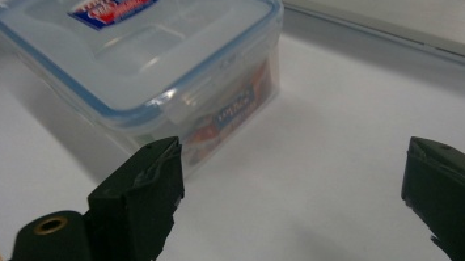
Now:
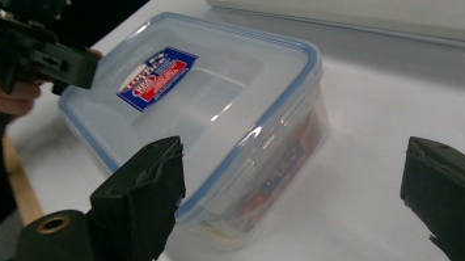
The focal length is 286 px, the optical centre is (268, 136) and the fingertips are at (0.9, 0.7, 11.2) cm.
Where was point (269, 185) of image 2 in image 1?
[220, 120]
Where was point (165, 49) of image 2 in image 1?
out of view
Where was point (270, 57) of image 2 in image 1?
[236, 2]
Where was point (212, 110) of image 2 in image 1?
[175, 36]
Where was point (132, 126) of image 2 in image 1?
[86, 43]
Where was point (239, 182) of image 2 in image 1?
[196, 98]
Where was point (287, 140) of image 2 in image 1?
[244, 76]
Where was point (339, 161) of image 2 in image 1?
[286, 115]
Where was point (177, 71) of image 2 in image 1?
[141, 2]
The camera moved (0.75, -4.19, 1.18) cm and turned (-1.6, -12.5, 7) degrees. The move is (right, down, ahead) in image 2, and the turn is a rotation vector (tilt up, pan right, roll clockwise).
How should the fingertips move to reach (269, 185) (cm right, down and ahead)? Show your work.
Match in image 1: (220, 120)
Lens distortion: small
With the camera's turn undone = (220, 120) rotated by (1.6, 12.5, -7) degrees = (281, 114)
Parallax in y = 114 − 185 = -71 px
Pixels from centre = 114 − 136 = -22 px
Depth = (focal length × move down − pixels from centre × move ahead) / parallax = (286 × (-4.19) − (-22) × 1.18) / (-71) = (-1198.34 − (-25.96)) / (-71) = -1172.38 / (-71) = 16.5 cm
Right of the camera = (x − centre x) × depth / focal length = (269 − 268) × 16.5 / 286 = 0.1 cm
Down from the camera = (y − centre y) × depth / focal length = (185 − 136) × 16.5 / 286 = 2.8 cm
Offset = (right, down, depth) − fingertips = (0.1, 2.8, 16.5) − (0.9, 0.7, 11.2) = (-0.8, 2.1, 5.3) cm
Between the fingers? no
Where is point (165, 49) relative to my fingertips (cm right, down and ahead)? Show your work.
Match in image 1: out of view, so can't triangulate
Depth ≈ 20.8 cm
Right of the camera = (x − centre x) × depth / focal length = (165 − 268) × 20.8 / 286 = -7.5 cm
Down from the camera = (y − centre y) × depth / focal length = (49 − 136) × 20.8 / 286 = -6.3 cm
Offset = (right, down, depth) − fingertips = (-7.5, -6.3, 20.8) − (0.9, 0.7, 11.2) = (-8.4, -7.0, 9.6) cm
Between the fingers? no
